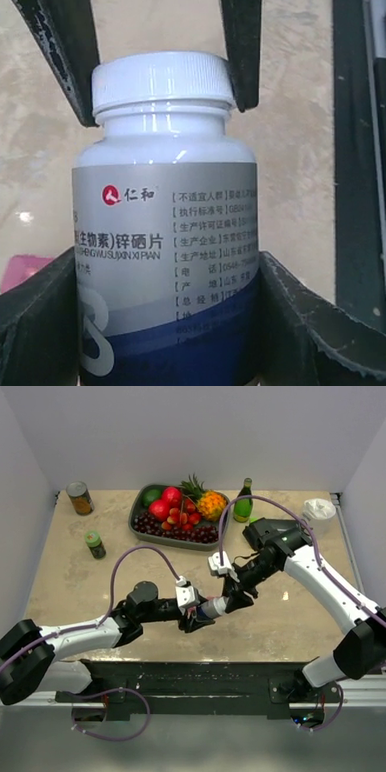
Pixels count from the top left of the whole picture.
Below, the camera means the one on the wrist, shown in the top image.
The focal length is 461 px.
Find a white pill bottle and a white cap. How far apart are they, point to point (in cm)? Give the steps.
White pill bottle: at (167, 255), depth ≈ 10.5 cm
White cap: at (162, 87), depth ≈ 10.9 cm
Gap in the image plane ≈ 3.9 cm
Depth gap = 10.9 − 10.5 = 0.4 cm
Distance = √(gap in the image plane² + depth gap²) = √(3.9² + 0.4²) = 3.9 cm
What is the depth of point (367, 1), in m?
0.479
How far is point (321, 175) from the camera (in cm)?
35.4
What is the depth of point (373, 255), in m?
0.318
